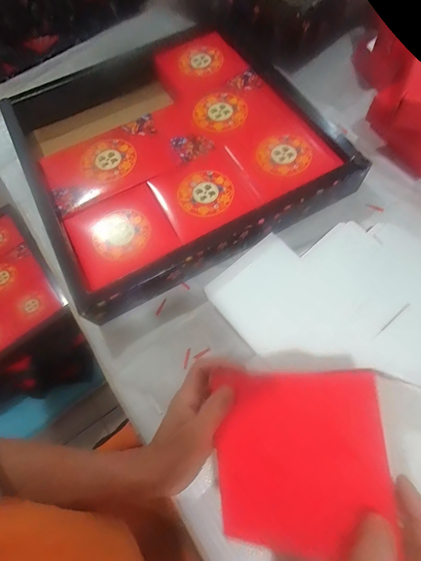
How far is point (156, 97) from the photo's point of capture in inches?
23.38

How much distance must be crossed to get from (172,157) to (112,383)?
334mm

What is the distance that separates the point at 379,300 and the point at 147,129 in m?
0.42

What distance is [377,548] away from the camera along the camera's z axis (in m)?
0.17

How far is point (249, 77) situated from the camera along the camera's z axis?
529 millimetres

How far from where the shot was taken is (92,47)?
68.4cm

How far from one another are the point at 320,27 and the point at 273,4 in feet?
0.30

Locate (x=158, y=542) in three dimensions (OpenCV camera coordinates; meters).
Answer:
(-0.054, 0.273, 0.308)

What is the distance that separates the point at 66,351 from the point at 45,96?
62.6 cm

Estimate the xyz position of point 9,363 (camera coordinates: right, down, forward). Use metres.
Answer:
(-0.508, 0.211, 0.762)

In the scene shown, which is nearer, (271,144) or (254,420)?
(254,420)

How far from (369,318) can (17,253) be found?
91.4 cm

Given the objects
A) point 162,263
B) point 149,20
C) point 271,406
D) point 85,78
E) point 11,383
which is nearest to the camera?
point 271,406

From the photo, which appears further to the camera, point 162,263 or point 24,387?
point 24,387

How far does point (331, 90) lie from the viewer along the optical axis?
581mm

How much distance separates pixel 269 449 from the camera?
227 mm

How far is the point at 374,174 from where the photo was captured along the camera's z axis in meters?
0.47

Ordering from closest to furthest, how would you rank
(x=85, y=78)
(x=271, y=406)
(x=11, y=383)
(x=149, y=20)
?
(x=271, y=406) < (x=85, y=78) < (x=149, y=20) < (x=11, y=383)

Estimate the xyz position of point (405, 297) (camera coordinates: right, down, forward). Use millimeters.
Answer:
(238, 22, 370)

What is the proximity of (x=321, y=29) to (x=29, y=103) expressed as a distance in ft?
1.69

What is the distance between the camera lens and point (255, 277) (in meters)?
0.40

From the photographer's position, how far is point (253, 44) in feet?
1.91

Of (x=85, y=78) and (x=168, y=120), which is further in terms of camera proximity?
(x=85, y=78)
